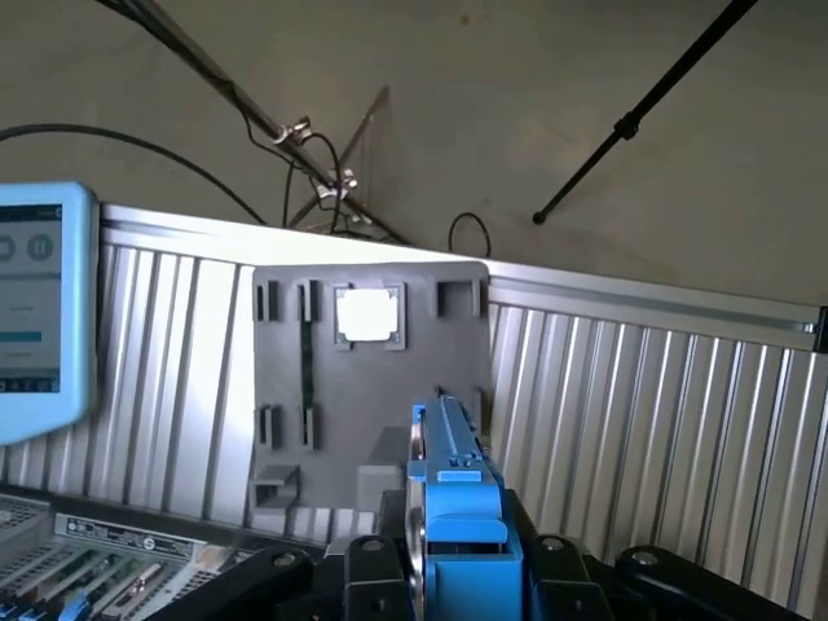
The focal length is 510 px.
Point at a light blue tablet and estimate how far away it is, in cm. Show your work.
Pixel: (47, 219)
Edge pixels: (49, 184), (49, 430)
Span in pixels = 430 - 184 = 246 px
True span ≈ 21.1 cm
Depth = focal length × true span / span in pixels = 510 × 21.1 / 246 = 43.7 cm
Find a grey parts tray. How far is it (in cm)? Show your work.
Pixel: (357, 342)
Edge pixels: (255, 390), (488, 385)
Span in pixels = √((488 - 255)² + (390 - 385)²) = 233 px
True span ≈ 20.5 cm
Depth = focal length × true span / span in pixels = 510 × 20.5 / 233 = 44.9 cm
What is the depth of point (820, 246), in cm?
122.2
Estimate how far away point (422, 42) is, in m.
1.281
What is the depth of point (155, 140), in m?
1.320
